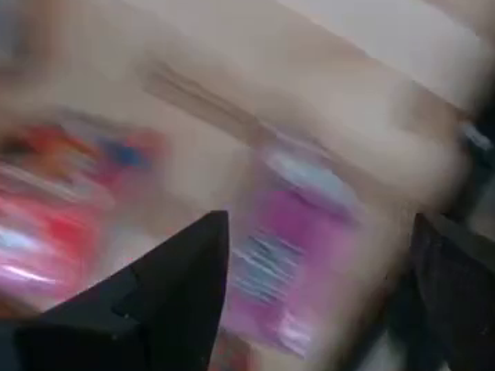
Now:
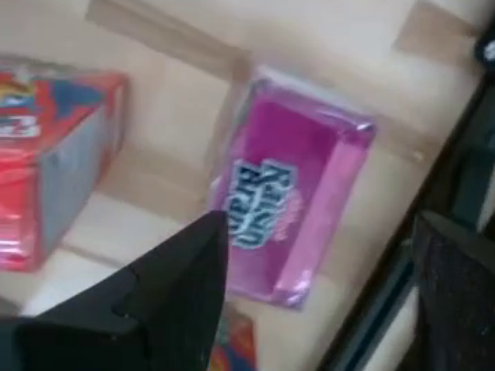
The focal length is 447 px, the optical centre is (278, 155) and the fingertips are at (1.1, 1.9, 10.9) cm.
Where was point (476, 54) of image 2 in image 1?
[461, 138]
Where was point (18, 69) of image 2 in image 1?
[81, 130]
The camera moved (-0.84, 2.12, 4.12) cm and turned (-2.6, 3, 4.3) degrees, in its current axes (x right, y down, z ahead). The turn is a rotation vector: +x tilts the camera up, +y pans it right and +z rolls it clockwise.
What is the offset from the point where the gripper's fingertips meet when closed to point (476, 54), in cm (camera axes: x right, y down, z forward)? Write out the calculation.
Same point in image 1: (461, 138)
Lens distortion: small
Without the rotation = (461, 138) rotated by (2.6, -3, -4.3) degrees = (432, 106)
Disparity in y = 106 − 54 = 52 px
Pixels from centre = 106 − 155 = -49 px
Depth = (focal length × move down − pixels from centre × move ahead) / disparity = (447 × 2.12 − (-49) × 4.12) / 52 = (947.64 − (-201.88)) / 52 = 1149.52 / 52 = 22.1 cm
Right of the camera = (x − centre x) × depth / focal length = (476 − 278) × 22.1 / 447 = 9.8 cm
Down from the camera = (y − centre y) × depth / focal length = (54 − 155) × 22.1 / 447 = -5.0 cm
From the fingertips = (right, down, depth) − fingertips = (9.8, -5.0, 22.1) − (1.1, 1.9, 10.9) = (8.7, -6.9, 11.2) cm
If I closed now, would that point be between the fingertips? no
